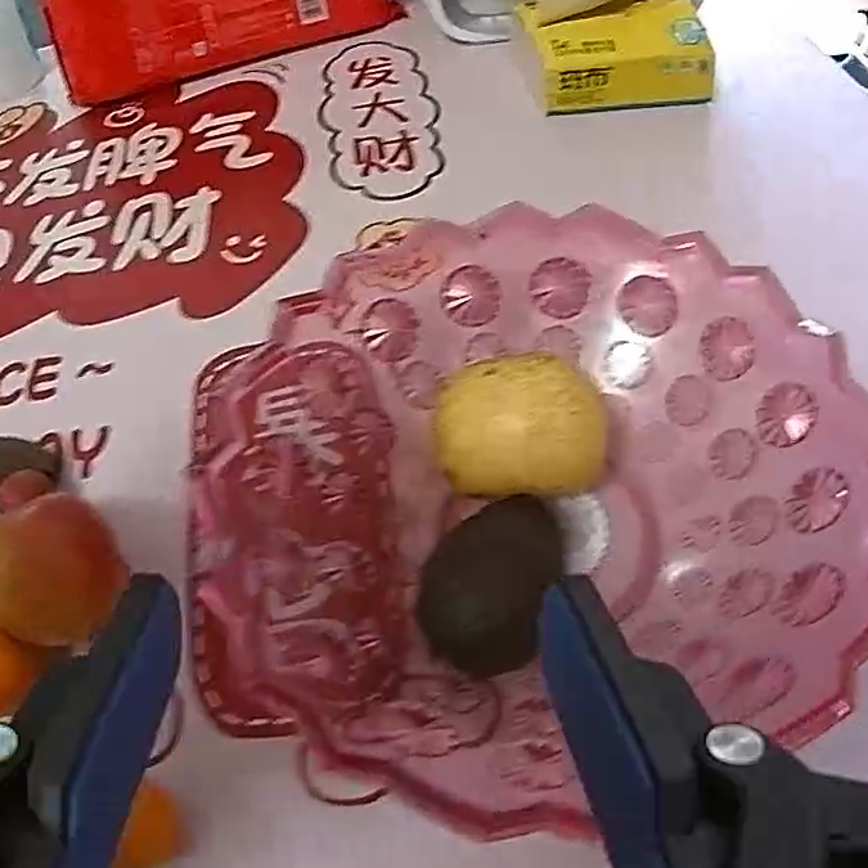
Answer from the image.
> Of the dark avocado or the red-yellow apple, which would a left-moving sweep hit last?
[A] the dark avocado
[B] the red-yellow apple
B
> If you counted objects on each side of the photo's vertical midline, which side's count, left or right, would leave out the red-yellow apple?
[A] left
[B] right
B
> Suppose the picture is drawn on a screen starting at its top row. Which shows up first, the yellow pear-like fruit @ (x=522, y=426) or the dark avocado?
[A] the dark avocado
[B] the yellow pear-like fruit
B
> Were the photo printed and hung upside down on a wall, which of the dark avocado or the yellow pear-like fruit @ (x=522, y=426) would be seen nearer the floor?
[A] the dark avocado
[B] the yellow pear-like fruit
B
